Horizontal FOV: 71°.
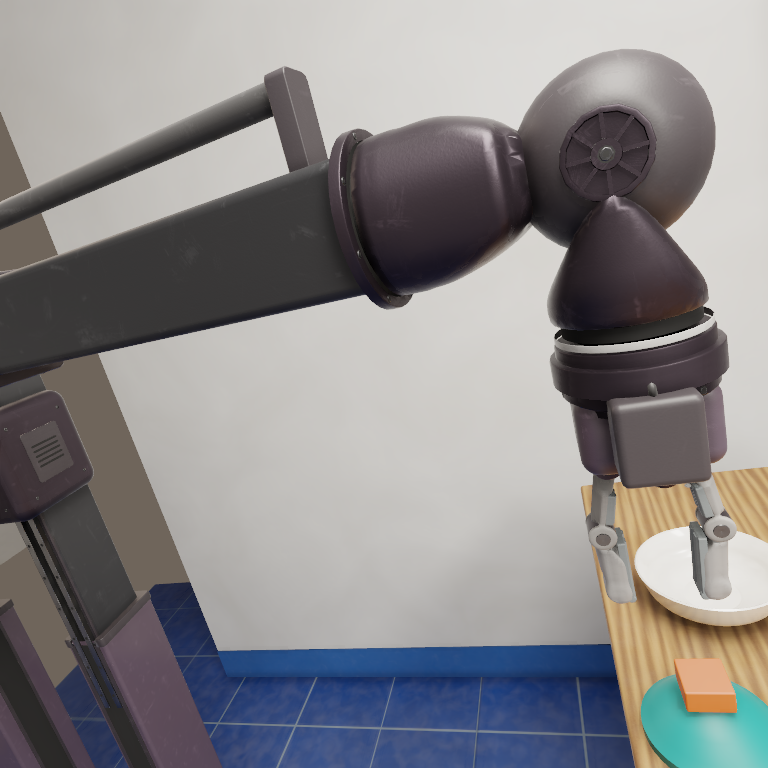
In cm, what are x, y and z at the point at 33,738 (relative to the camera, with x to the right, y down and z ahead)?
(-71.7, 72.5, 108.9)

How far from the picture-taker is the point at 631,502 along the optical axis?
0.988m

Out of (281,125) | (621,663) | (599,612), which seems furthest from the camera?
(599,612)

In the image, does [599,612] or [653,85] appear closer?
[653,85]

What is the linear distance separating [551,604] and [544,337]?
2.702 feet

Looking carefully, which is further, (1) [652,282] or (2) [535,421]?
(2) [535,421]

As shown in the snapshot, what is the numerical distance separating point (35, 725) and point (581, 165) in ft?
4.706

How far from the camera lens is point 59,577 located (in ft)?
2.790

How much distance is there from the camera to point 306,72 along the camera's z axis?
4.263 ft

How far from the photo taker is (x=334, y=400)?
156.3cm

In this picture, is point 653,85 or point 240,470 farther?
point 240,470

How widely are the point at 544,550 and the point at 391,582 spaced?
499mm

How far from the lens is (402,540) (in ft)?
5.441

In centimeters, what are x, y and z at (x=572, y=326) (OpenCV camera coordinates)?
(7.6, -2.3, 21.5)

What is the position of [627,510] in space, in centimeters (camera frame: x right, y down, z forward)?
(44.3, 23.0, 96.8)

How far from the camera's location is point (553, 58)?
3.831 feet

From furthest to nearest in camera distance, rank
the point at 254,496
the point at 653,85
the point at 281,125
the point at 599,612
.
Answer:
the point at 254,496, the point at 599,612, the point at 281,125, the point at 653,85

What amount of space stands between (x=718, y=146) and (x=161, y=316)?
129.2 cm

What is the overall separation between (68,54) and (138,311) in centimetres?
158.7

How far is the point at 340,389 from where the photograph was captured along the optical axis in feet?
5.074

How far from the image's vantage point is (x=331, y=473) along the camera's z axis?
1.644 m

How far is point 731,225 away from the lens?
3.888ft

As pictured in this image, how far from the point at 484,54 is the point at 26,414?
116.6 centimetres
